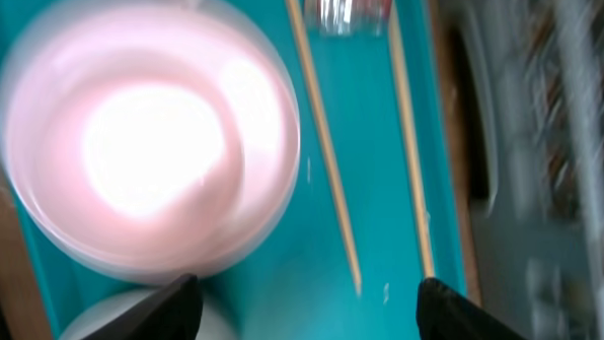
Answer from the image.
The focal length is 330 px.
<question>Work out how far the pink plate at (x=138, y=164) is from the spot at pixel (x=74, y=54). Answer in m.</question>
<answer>0.080 m</answer>
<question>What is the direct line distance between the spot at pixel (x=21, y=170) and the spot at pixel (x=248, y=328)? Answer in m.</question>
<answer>0.191 m</answer>
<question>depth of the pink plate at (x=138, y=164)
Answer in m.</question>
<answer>0.238 m</answer>
